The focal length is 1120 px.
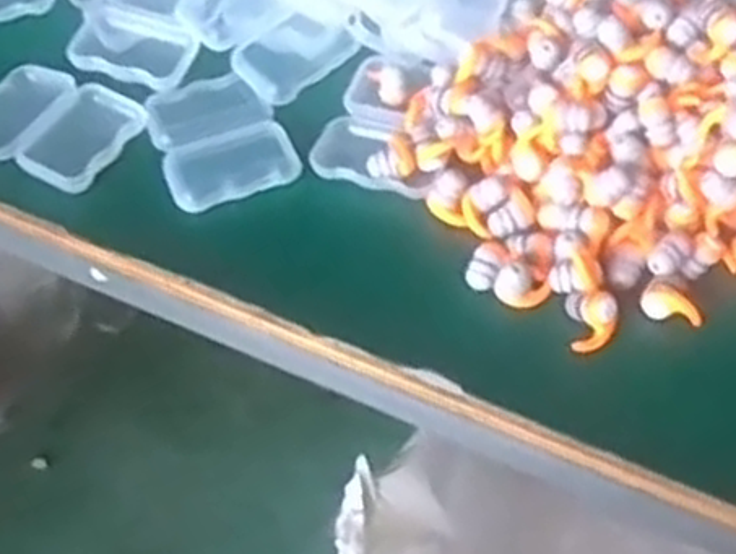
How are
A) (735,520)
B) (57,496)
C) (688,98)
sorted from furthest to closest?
(57,496) > (688,98) > (735,520)

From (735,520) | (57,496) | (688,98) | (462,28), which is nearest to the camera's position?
(735,520)

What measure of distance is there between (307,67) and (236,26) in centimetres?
3.9

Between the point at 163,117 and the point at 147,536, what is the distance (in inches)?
31.15

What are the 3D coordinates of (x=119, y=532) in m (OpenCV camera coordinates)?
(-0.267, 0.274, 1.203)

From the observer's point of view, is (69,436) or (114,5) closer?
(114,5)

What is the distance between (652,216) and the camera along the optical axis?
444mm

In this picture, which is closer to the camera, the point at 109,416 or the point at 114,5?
the point at 114,5

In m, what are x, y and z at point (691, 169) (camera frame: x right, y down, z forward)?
(0.125, -0.041, 0.432)

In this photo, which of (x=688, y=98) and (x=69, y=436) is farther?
(x=69, y=436)

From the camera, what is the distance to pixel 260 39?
1.757 feet

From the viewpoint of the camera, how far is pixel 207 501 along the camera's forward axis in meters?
1.23

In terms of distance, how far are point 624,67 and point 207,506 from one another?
35.13 inches

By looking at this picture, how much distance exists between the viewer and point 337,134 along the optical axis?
19.41 inches

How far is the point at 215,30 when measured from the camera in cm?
53.1

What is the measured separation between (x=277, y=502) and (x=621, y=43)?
87.8 centimetres

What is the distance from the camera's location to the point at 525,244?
44.0 cm

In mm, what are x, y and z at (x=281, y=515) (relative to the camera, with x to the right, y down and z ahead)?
(-94, 262, 1224)

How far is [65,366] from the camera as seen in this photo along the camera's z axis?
127.3cm

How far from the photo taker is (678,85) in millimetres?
446

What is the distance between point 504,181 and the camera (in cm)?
45.9

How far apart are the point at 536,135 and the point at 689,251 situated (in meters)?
0.08

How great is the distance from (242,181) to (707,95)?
0.633 feet
